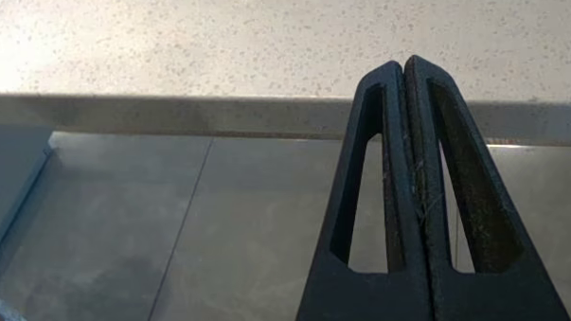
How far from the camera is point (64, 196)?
1.475 meters

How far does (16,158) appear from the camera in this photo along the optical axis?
4.503ft

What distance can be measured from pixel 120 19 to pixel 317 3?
0.160 m

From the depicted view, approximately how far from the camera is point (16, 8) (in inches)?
21.04

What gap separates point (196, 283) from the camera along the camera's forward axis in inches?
50.03

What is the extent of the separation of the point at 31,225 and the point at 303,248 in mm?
625

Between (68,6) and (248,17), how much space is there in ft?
0.532

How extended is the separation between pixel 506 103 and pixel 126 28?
0.296 metres

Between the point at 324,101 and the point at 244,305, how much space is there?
886 millimetres

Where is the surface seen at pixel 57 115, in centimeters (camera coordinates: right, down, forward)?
(-16.8, -3.4, 47.5)

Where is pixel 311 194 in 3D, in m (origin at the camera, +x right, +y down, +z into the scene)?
(0.061, 0.073, 1.339)

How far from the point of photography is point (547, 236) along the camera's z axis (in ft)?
3.819

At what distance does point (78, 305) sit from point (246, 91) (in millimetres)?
1017

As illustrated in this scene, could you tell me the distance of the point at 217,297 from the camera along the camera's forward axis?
48.86 inches

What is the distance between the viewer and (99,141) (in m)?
1.559

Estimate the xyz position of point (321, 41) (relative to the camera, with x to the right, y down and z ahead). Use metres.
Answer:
(0.027, -0.086, 0.432)

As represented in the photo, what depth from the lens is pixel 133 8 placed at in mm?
501

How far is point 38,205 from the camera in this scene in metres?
1.469
